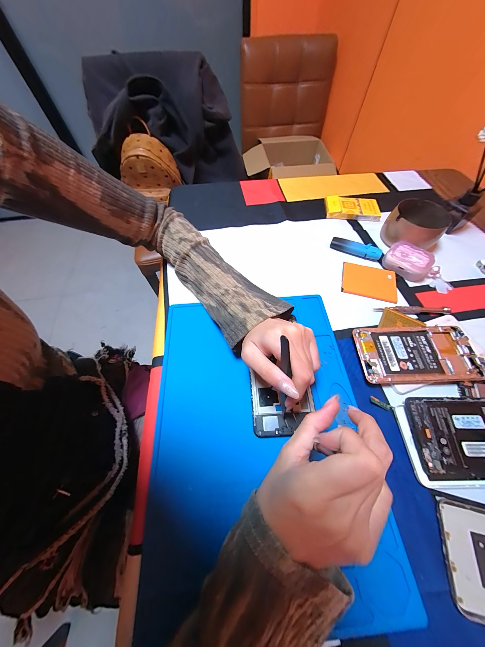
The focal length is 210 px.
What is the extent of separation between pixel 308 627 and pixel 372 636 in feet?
0.210

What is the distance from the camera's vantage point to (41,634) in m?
0.585

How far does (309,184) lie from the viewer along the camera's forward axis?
48.4 cm

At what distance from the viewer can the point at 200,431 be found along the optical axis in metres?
0.235

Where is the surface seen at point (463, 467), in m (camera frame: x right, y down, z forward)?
(0.219, 0.143, 0.207)

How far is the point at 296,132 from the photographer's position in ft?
3.456

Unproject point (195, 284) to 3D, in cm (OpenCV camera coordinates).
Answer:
(-7.0, -5.7, 30.7)

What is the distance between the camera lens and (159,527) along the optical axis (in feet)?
0.627

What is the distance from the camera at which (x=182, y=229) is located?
308 mm

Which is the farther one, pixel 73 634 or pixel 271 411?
pixel 73 634

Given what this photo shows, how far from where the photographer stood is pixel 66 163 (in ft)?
0.660

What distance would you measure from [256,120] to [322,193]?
926 mm

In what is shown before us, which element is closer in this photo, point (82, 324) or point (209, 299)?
point (209, 299)

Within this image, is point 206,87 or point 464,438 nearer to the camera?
point 464,438

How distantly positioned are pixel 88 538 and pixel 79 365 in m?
0.258

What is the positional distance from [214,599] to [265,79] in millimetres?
1448

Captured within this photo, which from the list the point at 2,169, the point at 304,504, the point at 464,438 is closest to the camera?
the point at 304,504

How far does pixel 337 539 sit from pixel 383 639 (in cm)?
14.0

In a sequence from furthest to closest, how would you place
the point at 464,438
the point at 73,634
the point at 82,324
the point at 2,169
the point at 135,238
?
the point at 82,324
the point at 73,634
the point at 135,238
the point at 464,438
the point at 2,169

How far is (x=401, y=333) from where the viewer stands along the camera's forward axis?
271mm

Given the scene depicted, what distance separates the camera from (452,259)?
14.31 inches

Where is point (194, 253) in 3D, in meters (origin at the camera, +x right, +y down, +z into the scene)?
(-0.068, -0.099, 0.292)

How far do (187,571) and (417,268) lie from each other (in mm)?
455
